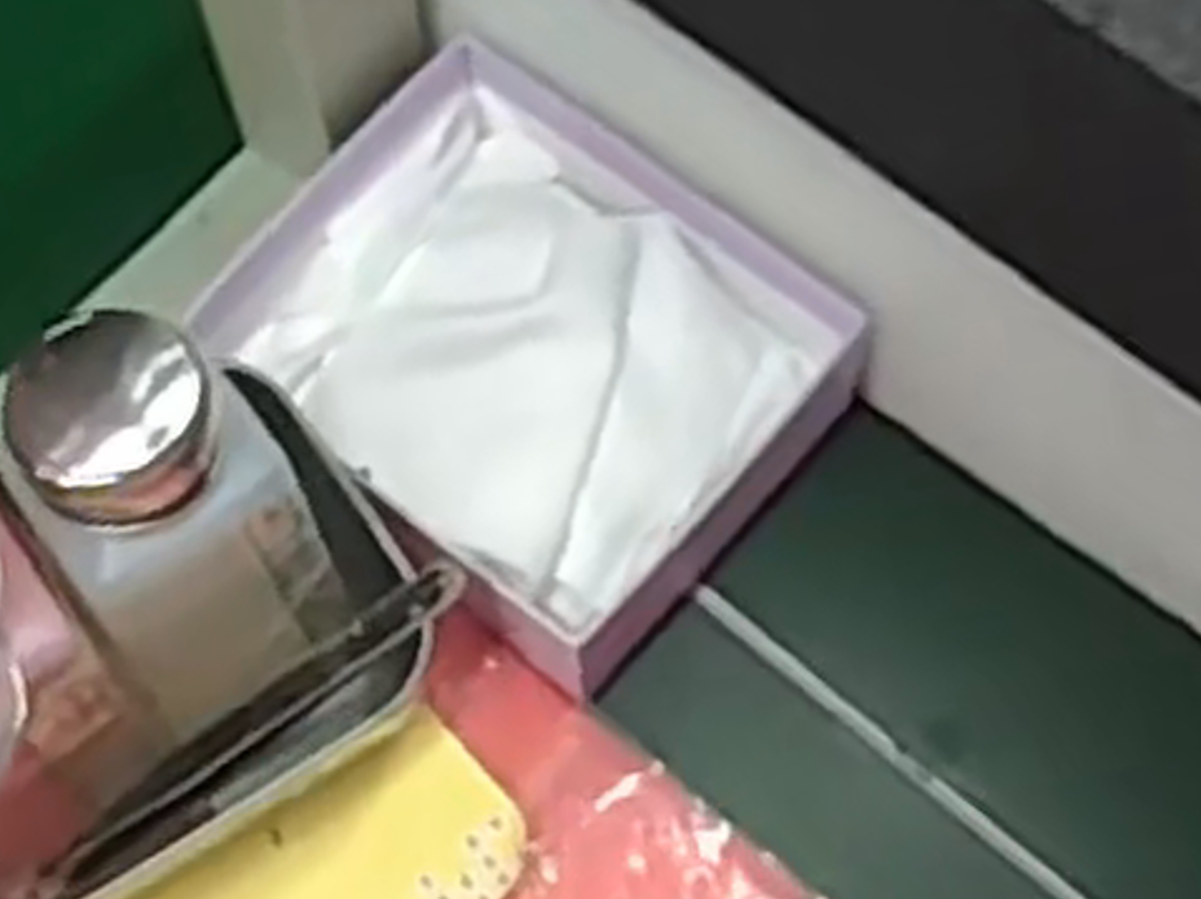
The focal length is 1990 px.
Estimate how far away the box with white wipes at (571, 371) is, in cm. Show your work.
Endpoints: (333, 155), (740, 531)
True size: about 13.6 cm
Apparent size = sqrt((740 - 333)^2 + (531 - 155)^2) = 554 px
Distance = focal length * true size / apparent size = 1990 * 13.6 / 554 = 48.9 cm
